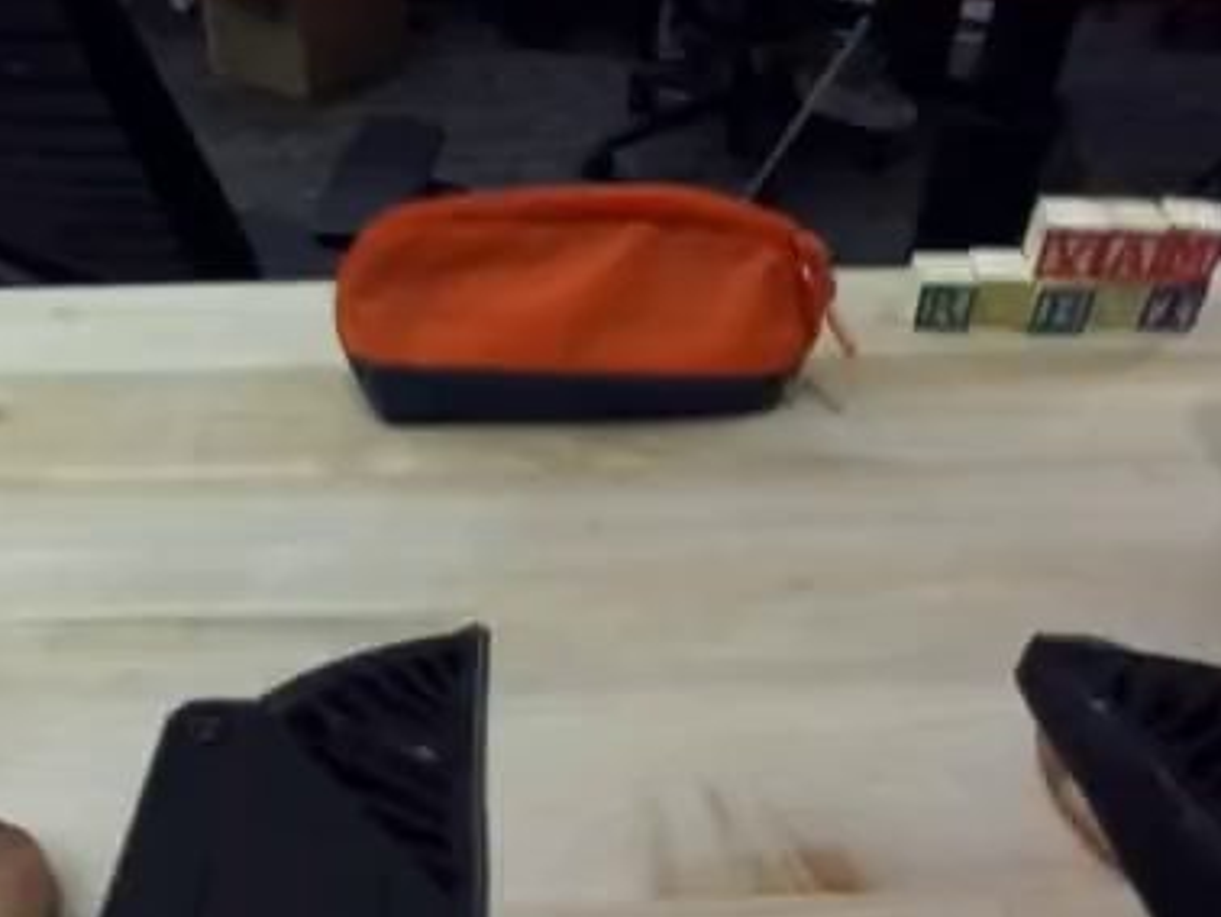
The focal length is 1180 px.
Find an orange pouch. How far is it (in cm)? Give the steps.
Location: (589, 295)
Edge pixels: (334, 307), (834, 299)
Size in pixels = sqrt((834 - 334)**2 + (307 - 299)**2) = 500 px
Actual size ~ 23.9 cm
Depth = focal length * actual size / size in pixels = 1180 * 23.9 / 500 = 56.4 cm
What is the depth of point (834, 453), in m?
0.565
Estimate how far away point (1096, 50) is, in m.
3.228
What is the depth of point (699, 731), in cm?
44.7
